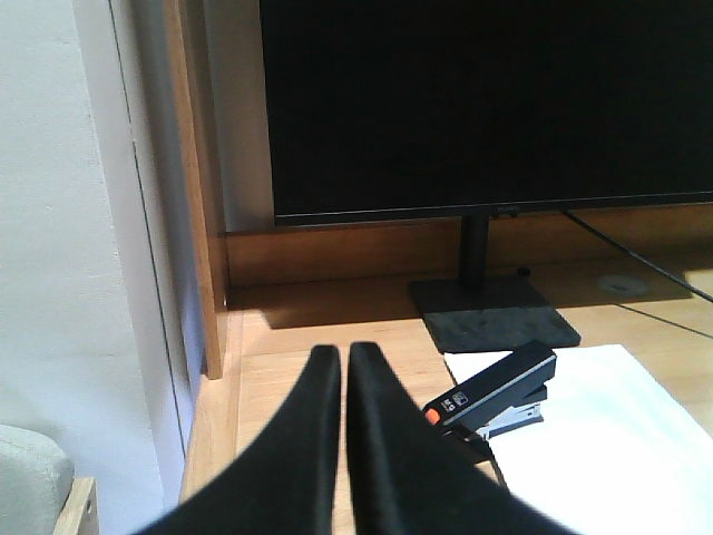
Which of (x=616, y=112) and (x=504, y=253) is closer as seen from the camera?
(x=616, y=112)

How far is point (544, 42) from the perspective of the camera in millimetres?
569

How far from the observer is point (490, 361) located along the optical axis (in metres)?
0.622

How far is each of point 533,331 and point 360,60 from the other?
14.96 inches

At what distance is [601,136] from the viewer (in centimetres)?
61.0

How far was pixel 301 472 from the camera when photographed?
70 millimetres

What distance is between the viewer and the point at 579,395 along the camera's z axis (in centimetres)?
56.4

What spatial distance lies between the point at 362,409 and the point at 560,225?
830mm

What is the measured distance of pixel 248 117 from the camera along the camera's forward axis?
0.759 meters

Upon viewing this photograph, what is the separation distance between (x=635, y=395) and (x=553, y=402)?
8.9 cm

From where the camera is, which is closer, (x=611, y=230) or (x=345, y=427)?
(x=345, y=427)

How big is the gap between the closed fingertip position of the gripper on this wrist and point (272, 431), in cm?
4.1

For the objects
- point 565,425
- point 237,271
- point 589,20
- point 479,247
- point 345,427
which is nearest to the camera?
point 345,427

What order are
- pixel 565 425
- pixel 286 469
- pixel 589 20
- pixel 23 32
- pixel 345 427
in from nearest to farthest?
1. pixel 286 469
2. pixel 345 427
3. pixel 23 32
4. pixel 565 425
5. pixel 589 20

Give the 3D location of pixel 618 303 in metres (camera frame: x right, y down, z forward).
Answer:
(0.377, 0.076, 0.748)

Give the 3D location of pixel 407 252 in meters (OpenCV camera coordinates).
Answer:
(0.100, 0.008, 0.824)

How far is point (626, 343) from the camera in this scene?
658 millimetres

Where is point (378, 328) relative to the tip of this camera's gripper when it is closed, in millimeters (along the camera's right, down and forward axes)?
(48, 73, 581)

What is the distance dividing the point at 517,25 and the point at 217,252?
16.27 inches

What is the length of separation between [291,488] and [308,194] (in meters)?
0.538

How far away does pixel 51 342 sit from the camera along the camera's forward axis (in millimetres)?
558

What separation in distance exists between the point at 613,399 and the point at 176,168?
58.7 centimetres

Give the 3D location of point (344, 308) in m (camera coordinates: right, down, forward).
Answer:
(0.006, 0.084, 0.752)

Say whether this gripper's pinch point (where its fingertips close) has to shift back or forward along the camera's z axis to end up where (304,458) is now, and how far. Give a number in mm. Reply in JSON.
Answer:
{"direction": "back", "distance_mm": 47}

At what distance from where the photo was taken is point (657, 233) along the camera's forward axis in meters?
0.875

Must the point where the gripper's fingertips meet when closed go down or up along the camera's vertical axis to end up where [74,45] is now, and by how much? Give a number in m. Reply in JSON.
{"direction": "up", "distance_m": 0.196}
